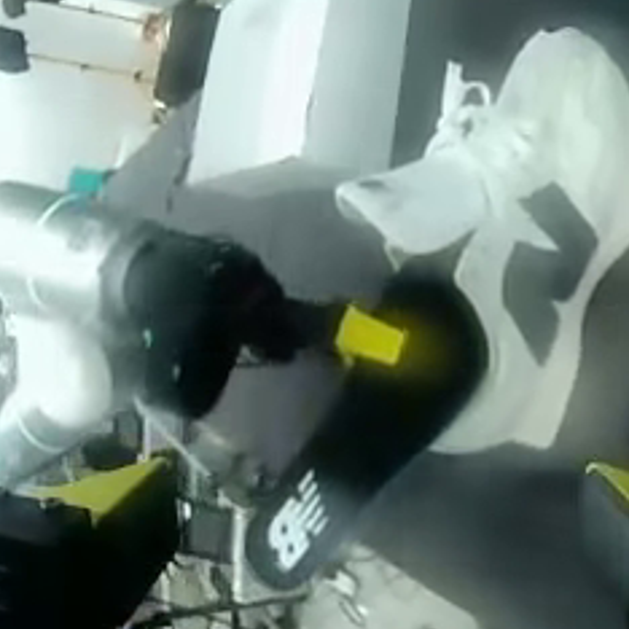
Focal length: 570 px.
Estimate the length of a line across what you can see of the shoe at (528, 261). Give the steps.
True size ≈ 21.1 cm
Opposite edges: (455, 72), (574, 378)
Size in pixels = √((574 - 455)² + (378 - 72)²) = 328 px
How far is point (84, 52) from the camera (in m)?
4.015
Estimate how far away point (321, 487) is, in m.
0.321
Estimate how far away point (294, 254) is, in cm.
71.2
